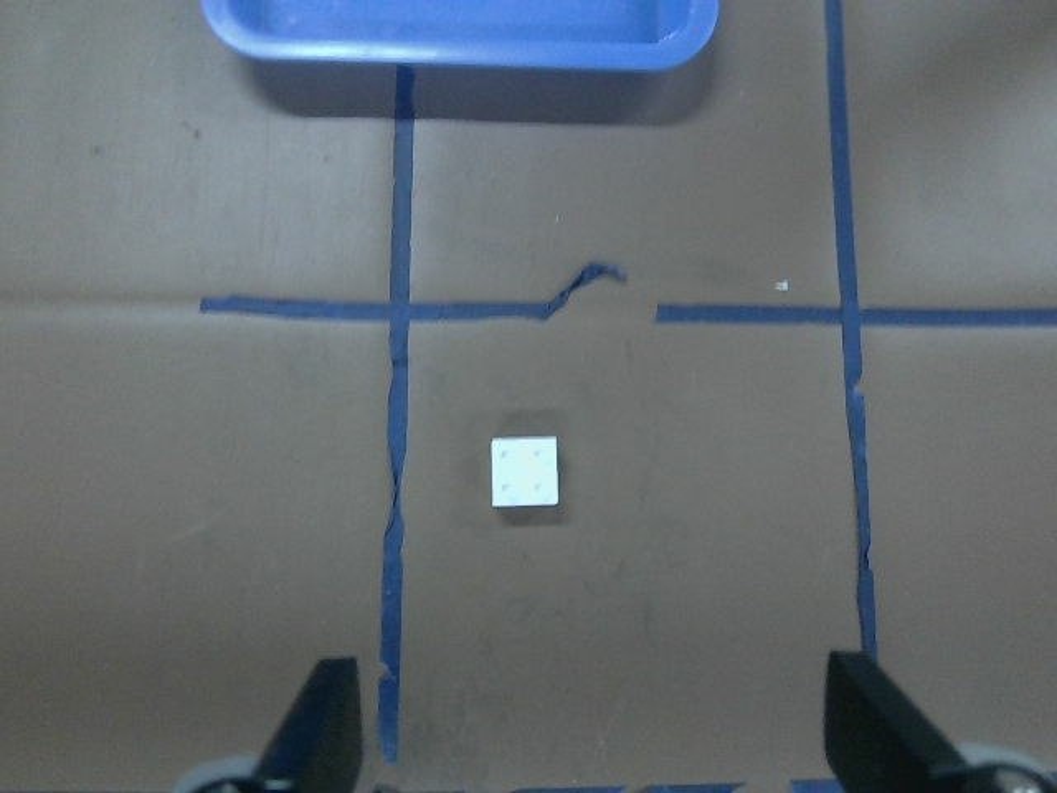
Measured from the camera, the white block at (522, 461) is 37 cm away.
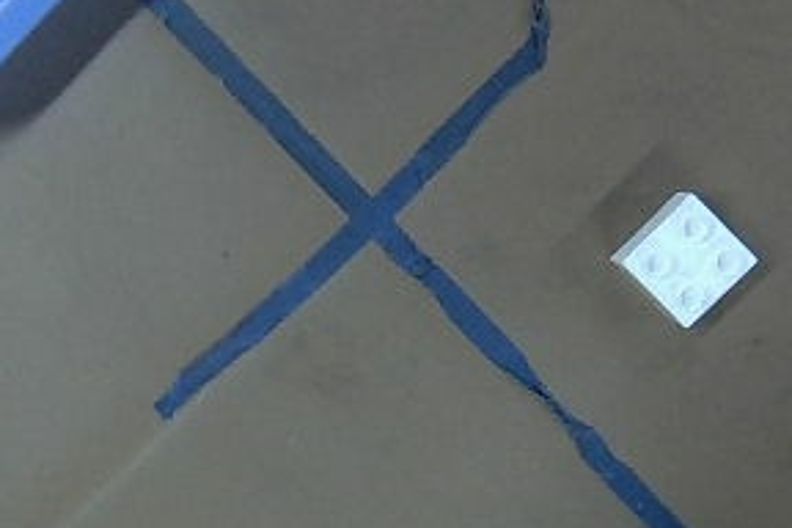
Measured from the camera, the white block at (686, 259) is 42 cm away.
